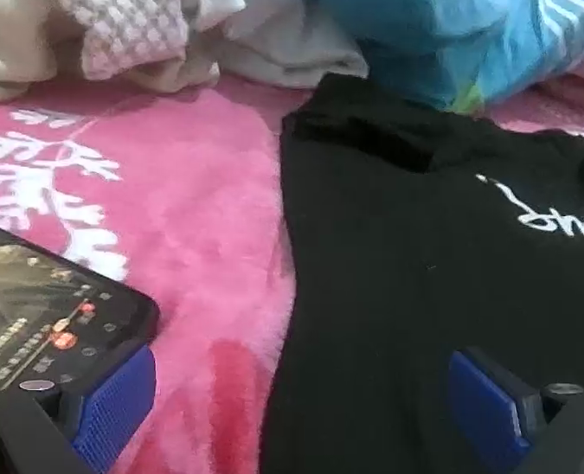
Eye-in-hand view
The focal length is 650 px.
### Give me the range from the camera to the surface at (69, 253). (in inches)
about 9in

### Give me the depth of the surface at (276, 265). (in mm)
about 270mm

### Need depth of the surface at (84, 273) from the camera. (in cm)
about 22cm

